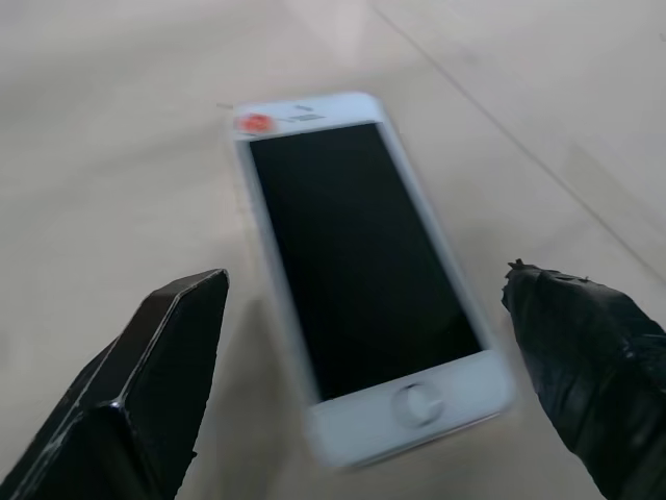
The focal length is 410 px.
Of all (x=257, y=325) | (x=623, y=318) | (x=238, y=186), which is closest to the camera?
(x=623, y=318)

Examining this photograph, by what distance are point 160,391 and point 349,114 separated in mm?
117

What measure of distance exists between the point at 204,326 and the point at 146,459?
2.7 centimetres

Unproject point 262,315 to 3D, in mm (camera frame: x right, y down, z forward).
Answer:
(-17, 18, 111)

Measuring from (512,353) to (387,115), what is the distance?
0.10 metres

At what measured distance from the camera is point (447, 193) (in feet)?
0.46

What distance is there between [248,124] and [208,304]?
0.08 m

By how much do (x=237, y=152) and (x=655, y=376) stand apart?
0.392ft

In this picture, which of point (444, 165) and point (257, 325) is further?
point (444, 165)

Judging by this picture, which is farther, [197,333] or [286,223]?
[286,223]

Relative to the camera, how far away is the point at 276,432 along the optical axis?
96 mm

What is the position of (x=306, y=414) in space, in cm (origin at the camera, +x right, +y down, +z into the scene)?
(-0.5, 3.9, 9.8)

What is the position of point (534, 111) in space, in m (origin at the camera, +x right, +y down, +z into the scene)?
(0.085, -0.057, 0.168)

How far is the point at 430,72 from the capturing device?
0.17 m

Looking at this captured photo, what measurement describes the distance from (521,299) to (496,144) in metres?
0.09

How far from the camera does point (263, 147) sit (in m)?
0.14

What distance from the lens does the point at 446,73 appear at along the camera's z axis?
17.5cm

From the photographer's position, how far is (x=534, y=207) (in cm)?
14.1

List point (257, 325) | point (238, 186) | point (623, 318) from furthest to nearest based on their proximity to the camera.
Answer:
point (238, 186), point (257, 325), point (623, 318)

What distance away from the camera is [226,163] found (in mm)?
137

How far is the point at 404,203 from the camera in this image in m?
0.13

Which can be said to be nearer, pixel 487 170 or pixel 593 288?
pixel 593 288

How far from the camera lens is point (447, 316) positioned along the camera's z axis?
0.11m
